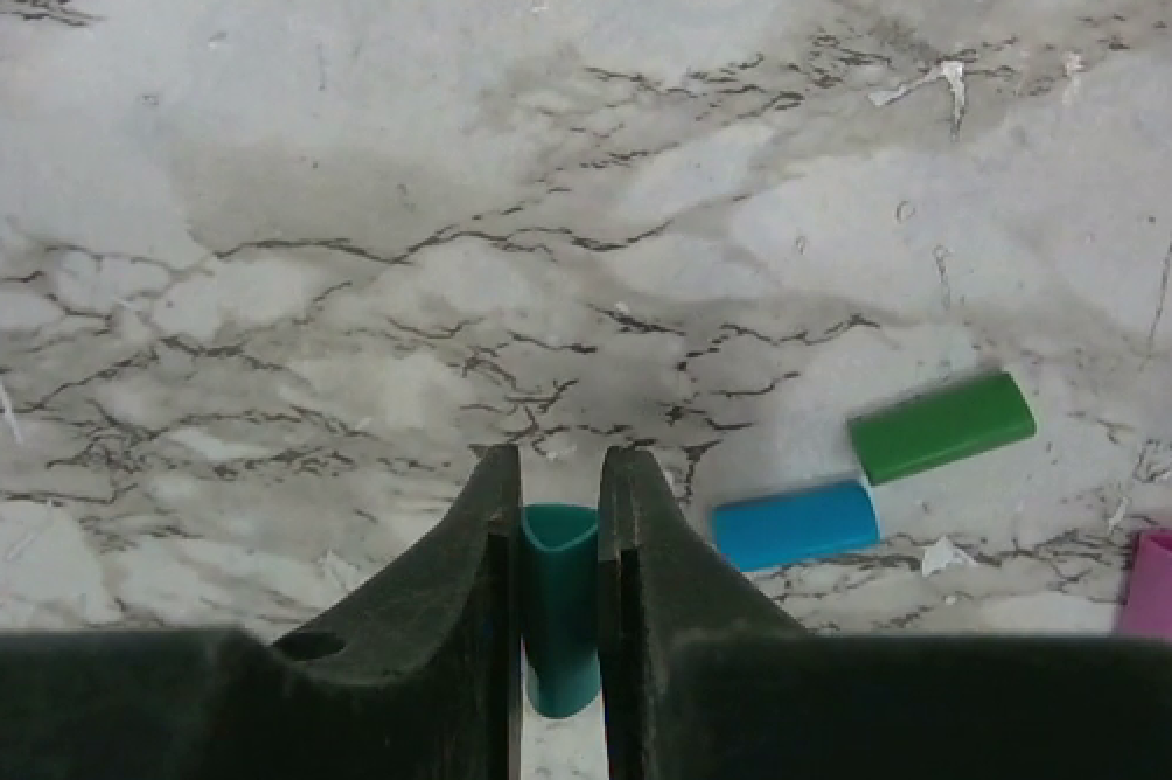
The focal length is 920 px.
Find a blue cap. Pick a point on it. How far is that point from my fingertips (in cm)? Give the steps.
Where the fingertips would meet: pixel (571, 465), depth: about 14.9 cm
Blue cap: pixel (820, 521), depth: about 17.1 cm
Forward = object depth - fingertip depth = 17.1 - 14.9 = 2.2 cm
Right of the fingertips: about 4.5 cm
Down from the fingertips: about 1.3 cm
Total distance = sqrt(forward^2 + right^2 + down^2) = sqrt(2.2^2 + 4.5^2 + 1.3^2) = 5.2 cm
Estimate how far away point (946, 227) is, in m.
0.161
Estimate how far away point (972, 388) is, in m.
0.166
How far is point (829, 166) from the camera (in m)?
0.159
